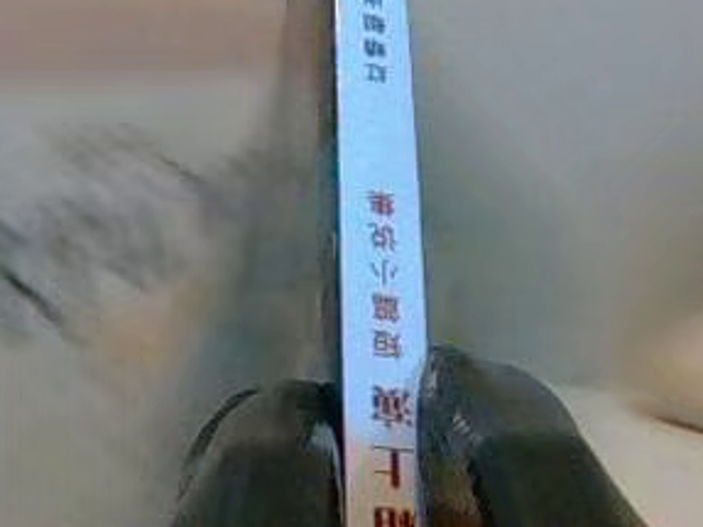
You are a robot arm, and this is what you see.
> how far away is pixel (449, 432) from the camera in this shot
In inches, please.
3.2 inches
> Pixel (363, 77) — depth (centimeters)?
11.0 centimeters
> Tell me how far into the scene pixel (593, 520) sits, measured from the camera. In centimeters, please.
6.8 centimeters
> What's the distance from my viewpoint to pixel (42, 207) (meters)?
0.530 meters
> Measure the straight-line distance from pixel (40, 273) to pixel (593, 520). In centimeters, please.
48.9 centimeters
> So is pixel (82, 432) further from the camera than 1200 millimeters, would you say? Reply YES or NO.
NO
